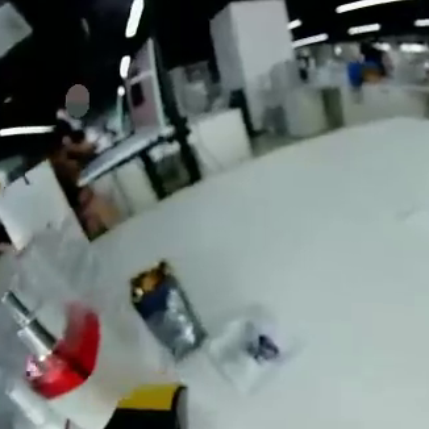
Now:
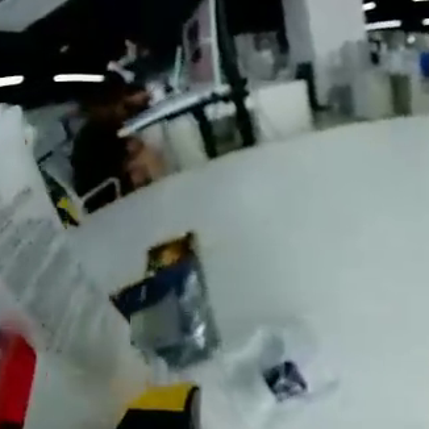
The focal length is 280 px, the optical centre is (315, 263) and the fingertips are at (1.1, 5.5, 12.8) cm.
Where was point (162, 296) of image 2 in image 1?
[151, 313]
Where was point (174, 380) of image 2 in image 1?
[167, 374]
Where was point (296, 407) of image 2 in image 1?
[272, 368]
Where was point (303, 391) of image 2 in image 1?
[276, 355]
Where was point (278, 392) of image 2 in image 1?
[257, 357]
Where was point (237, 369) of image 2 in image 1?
[222, 350]
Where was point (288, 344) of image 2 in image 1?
[258, 326]
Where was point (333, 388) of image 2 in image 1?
[299, 351]
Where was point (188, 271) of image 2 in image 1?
[168, 290]
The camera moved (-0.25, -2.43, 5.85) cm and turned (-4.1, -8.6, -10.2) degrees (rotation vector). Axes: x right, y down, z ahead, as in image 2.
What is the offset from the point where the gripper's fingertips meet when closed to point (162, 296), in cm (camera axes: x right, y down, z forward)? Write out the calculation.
Same point in image 1: (151, 313)
Lens distortion: too large to triangulate
Estimated depth ≈ 21.7 cm
Right of the camera ≈ -13.4 cm
Down from the camera ≈ 2.9 cm
From the fingertips = (right, down, depth) − fingertips = (-13.4, 2.9, 21.7) − (1.1, 5.5, 12.8) = (-14.5, -2.6, 8.9) cm
If I closed now, would that point be between the fingertips? no
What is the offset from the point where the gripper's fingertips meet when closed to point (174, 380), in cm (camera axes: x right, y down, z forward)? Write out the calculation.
Same point in image 1: (167, 374)
Lens distortion: too large to triangulate
Estimated depth ≈ 15.8 cm
Right of the camera ≈ -9.4 cm
Down from the camera ≈ 7.8 cm
From the fingertips = (right, down, depth) − fingertips = (-9.4, 7.8, 15.8) − (1.1, 5.5, 12.8) = (-10.5, 2.3, 3.0) cm
If I closed now, would that point be between the fingertips? no
